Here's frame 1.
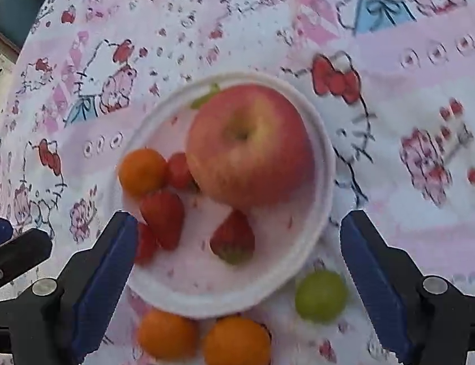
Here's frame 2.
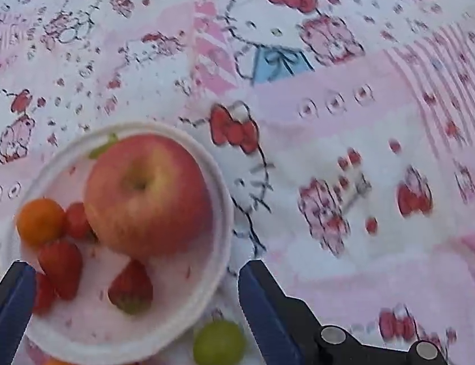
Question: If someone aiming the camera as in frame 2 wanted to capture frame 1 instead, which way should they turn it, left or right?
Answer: left

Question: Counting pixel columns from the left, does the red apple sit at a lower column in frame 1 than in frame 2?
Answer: no

